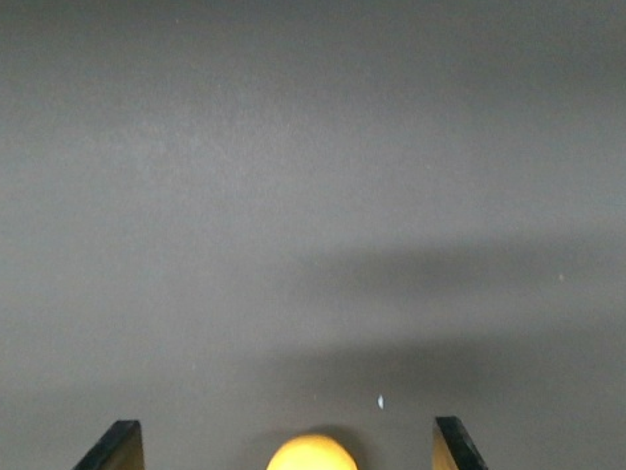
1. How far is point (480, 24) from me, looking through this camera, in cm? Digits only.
31.7
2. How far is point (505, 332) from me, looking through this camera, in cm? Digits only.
33.0
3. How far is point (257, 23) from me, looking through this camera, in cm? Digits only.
32.3
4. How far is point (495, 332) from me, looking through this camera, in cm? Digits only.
33.1
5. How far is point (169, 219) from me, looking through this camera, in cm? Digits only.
33.3
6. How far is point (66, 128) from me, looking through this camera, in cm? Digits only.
33.2
